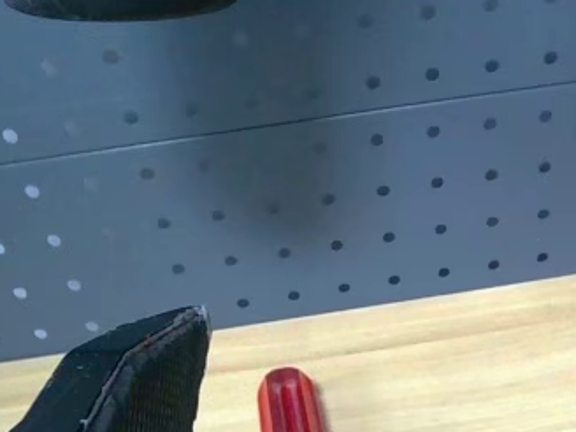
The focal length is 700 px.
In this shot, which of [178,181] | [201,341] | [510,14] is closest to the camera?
[201,341]

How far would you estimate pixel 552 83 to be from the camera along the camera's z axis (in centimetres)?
28.1

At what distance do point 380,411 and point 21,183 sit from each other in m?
0.180

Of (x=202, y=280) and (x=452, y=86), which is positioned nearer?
(x=452, y=86)

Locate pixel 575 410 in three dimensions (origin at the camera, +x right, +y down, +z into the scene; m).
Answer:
(0.116, 0.079, 0.264)

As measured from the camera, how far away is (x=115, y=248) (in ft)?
1.073

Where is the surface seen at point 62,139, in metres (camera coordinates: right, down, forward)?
(-0.092, -0.031, 0.300)

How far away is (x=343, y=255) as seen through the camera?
0.326m

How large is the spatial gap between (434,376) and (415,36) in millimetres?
145

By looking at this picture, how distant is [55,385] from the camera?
0.076m

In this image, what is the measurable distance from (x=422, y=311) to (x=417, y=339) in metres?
0.019

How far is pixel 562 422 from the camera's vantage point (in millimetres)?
261

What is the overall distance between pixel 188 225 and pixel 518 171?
0.493 ft

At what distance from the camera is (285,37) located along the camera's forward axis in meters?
0.276

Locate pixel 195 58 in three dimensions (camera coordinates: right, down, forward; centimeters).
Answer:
(-3.5, -6.1, 28.2)

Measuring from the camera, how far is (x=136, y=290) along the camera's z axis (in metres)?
0.339

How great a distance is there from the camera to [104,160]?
0.999 feet

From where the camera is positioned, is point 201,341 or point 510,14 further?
point 510,14

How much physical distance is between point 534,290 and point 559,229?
3.4cm

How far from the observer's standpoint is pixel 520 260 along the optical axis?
12.84 inches

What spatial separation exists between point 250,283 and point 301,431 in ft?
0.318

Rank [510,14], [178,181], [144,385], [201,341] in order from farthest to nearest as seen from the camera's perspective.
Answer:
1. [178,181]
2. [510,14]
3. [201,341]
4. [144,385]

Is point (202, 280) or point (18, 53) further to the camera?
point (202, 280)
